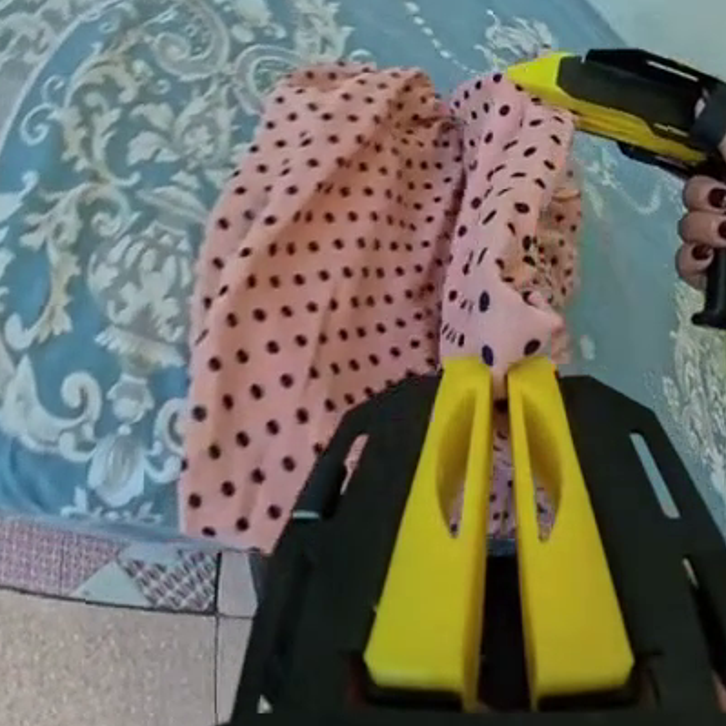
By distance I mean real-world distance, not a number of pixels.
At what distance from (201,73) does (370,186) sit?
14.9cm

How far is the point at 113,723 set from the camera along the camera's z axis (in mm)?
571

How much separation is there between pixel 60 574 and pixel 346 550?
71.9 centimetres

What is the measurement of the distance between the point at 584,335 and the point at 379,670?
462mm

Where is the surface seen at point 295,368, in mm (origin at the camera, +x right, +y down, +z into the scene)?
(-34, 2, 258)

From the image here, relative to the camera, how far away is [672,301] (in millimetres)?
618

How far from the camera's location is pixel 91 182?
0.259 m

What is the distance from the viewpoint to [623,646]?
0.056 m

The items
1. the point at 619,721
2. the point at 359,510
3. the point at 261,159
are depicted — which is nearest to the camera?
the point at 619,721

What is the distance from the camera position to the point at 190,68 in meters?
0.314

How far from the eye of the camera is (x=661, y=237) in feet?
2.184

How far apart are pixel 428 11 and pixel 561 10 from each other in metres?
0.400

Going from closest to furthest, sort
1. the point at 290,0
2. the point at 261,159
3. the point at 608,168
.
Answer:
the point at 261,159, the point at 290,0, the point at 608,168

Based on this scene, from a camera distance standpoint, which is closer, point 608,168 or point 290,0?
point 290,0

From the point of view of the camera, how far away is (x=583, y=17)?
76.0cm

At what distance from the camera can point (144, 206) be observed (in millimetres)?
273

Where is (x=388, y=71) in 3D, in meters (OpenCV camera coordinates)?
(0.009, -0.214, 0.345)

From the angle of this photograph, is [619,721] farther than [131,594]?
No

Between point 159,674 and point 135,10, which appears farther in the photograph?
point 159,674

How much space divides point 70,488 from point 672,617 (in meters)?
0.257

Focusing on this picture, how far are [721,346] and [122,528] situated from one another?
0.837 metres

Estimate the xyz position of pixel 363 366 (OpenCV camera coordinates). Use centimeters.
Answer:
(0.0, 0.2, 27.5)

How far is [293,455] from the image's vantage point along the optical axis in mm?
247
